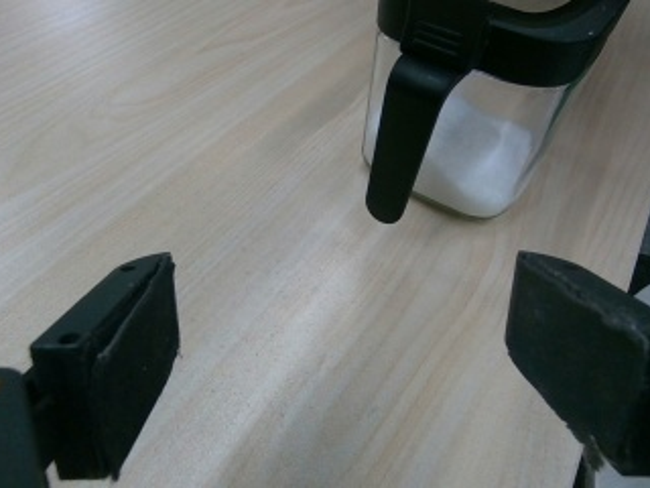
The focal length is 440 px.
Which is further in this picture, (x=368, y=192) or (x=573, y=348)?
(x=368, y=192)

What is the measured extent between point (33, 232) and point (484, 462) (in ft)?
0.627

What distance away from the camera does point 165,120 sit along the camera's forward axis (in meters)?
0.231

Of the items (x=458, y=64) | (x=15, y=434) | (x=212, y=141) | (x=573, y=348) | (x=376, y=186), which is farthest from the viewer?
(x=212, y=141)

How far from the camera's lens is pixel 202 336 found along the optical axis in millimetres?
156

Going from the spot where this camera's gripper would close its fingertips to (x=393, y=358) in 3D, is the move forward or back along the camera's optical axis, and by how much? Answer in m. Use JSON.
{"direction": "forward", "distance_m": 0.041}

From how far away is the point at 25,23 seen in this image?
29.2cm

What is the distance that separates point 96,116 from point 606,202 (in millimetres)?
257

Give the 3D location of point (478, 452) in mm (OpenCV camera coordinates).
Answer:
(47, 64, 137)

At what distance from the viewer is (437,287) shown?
0.174 m

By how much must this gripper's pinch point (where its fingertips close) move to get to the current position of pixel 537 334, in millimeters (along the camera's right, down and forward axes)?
(37, 10, -25)

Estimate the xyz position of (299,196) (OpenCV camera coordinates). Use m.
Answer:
(-0.012, -0.022, 0.201)

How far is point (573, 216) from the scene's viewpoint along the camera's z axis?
0.656ft

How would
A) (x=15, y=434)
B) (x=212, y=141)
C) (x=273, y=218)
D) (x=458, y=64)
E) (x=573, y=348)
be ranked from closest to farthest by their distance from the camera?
(x=15, y=434) → (x=573, y=348) → (x=458, y=64) → (x=273, y=218) → (x=212, y=141)

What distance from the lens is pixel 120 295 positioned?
0.248 ft

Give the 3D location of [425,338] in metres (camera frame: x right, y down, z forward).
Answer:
(0.036, 0.034, 0.160)

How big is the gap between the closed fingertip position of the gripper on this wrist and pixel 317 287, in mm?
59

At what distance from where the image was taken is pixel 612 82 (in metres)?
0.271

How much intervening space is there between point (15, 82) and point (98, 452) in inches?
10.39

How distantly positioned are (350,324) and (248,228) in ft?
0.200

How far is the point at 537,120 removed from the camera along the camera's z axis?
158 millimetres

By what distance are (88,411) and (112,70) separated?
25.2 centimetres

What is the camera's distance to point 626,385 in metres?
0.068

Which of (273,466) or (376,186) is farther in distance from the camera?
(376,186)

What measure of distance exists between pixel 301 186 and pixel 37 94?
16.6 cm

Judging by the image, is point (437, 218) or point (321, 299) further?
point (437, 218)

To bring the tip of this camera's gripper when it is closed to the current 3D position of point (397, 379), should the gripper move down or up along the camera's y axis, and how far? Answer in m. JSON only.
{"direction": "down", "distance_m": 0.038}
